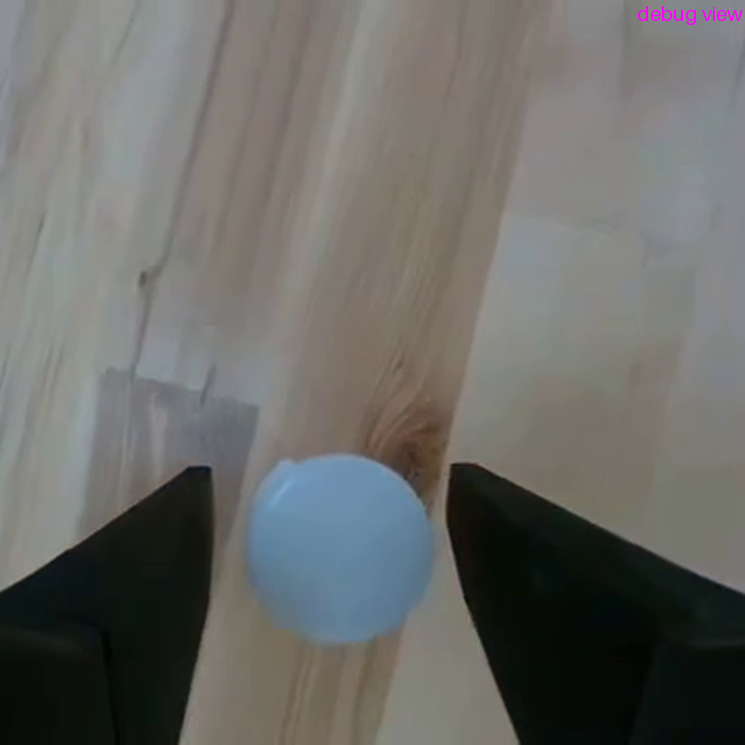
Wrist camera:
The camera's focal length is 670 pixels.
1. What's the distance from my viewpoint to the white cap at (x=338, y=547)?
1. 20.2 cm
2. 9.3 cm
2.
